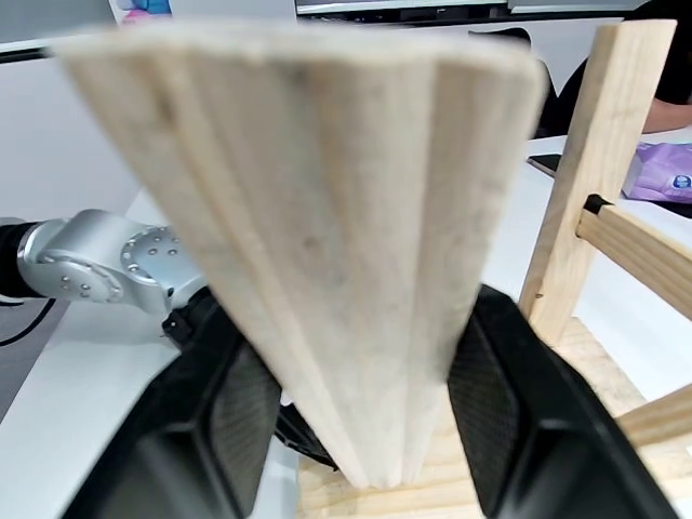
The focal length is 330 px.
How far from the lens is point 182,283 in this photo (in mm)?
219

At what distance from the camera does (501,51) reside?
0.119 ft

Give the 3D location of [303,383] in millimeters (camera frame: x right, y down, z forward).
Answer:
(-11, 25, 75)

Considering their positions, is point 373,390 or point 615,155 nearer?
point 373,390

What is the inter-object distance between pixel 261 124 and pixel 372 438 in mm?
93

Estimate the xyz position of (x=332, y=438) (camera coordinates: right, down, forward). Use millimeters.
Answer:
(-6, 51, 102)

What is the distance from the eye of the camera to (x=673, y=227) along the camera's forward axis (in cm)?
40.2

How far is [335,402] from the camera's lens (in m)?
0.081

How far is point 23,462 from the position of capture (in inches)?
9.32

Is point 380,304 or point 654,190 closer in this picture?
point 380,304

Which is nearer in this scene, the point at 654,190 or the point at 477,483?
the point at 477,483

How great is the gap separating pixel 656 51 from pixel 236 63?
0.181 m

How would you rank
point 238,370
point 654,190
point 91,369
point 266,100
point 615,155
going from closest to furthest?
point 266,100
point 238,370
point 615,155
point 91,369
point 654,190

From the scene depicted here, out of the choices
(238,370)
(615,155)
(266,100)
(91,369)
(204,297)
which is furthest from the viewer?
(91,369)

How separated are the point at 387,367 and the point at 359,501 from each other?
0.148 metres

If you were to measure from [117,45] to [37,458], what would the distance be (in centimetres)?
33.2

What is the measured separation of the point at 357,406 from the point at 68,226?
26.4 centimetres

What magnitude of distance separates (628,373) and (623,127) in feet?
0.659

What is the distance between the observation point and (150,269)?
222 millimetres

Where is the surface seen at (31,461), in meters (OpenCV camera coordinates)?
(-0.236, 0.138, 0.238)

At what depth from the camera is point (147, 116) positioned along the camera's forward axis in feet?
0.131

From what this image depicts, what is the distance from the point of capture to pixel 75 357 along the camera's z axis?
0.311m

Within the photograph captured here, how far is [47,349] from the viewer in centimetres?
32.3
